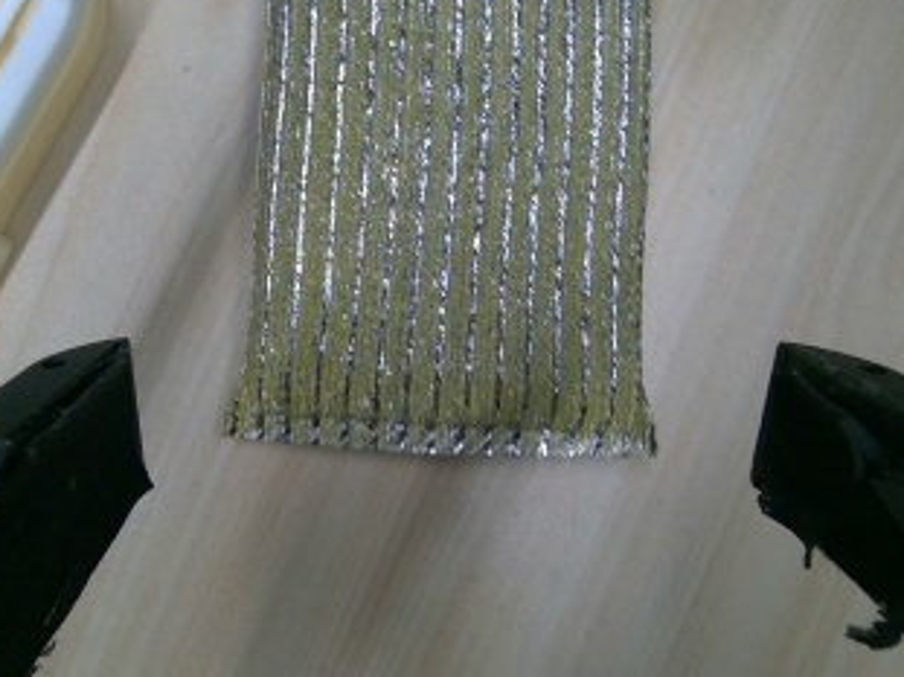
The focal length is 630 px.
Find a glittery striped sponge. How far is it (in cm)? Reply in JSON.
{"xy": [446, 321], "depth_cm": 14.6}
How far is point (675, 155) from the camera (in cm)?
15.4
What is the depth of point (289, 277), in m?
0.147
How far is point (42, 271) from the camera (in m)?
0.144
